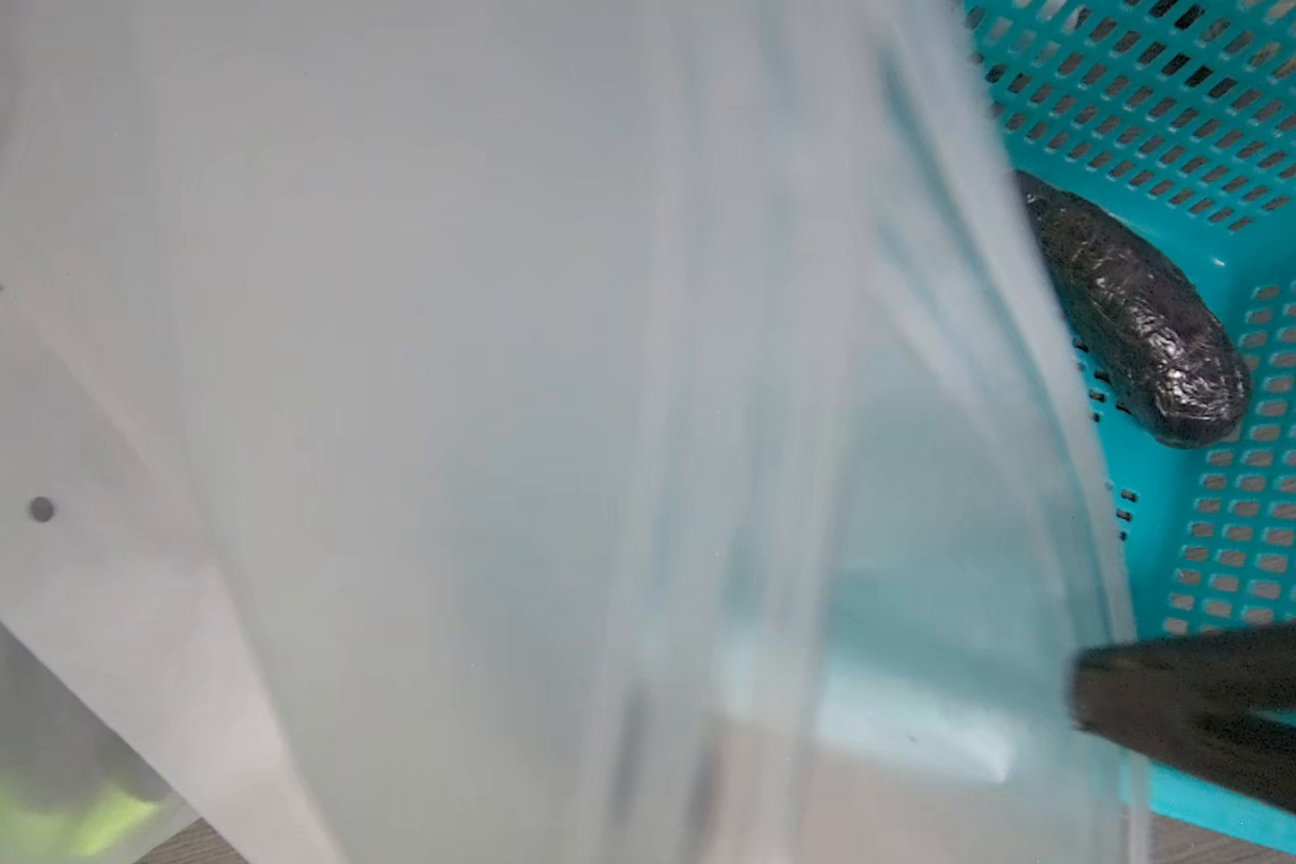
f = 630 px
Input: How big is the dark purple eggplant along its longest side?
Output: Roughly 12.3 cm
